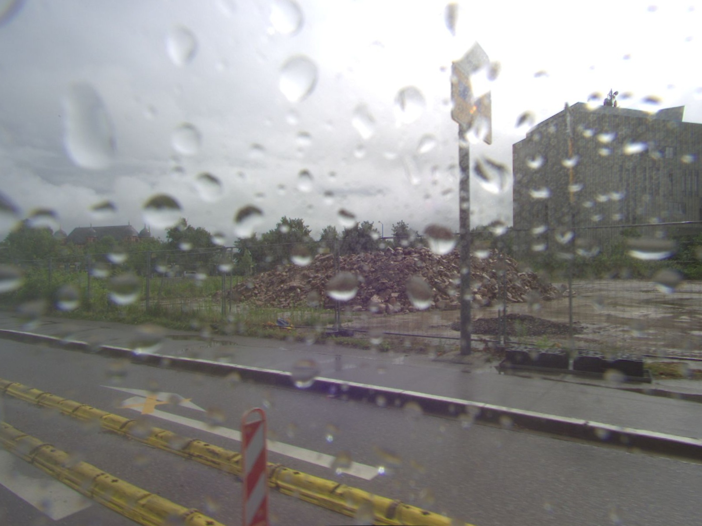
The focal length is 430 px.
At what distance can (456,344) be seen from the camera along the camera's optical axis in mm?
8143

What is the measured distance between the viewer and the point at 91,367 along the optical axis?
25.6ft

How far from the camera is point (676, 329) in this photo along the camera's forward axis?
9.45 metres

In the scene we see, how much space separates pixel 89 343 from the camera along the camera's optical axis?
983cm

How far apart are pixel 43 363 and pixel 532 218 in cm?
7652

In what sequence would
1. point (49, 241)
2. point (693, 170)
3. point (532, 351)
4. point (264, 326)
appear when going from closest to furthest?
point (532, 351) → point (264, 326) → point (49, 241) → point (693, 170)

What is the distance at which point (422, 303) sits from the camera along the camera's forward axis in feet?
48.4

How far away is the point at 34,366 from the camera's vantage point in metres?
8.05

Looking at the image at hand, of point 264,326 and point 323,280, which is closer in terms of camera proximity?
point 264,326

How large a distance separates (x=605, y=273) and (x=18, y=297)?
45.6 meters

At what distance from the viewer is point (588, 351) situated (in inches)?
247

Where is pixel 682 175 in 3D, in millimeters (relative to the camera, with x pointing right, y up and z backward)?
(53363, 13514, -66484)

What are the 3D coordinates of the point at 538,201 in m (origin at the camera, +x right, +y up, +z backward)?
(32.31, 10.22, -72.41)

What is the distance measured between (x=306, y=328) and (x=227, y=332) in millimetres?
2178

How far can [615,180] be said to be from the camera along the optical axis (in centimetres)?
6381

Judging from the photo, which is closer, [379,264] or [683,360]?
[683,360]

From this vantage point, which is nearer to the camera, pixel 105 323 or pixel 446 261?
pixel 105 323

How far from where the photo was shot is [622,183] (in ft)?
210

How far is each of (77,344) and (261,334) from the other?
4.07 metres

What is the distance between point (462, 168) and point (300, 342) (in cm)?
470

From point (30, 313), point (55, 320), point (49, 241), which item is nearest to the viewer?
point (55, 320)

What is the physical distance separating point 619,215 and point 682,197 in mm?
12746

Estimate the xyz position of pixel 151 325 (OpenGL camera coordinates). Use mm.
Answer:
(-5442, -1671, -12142)
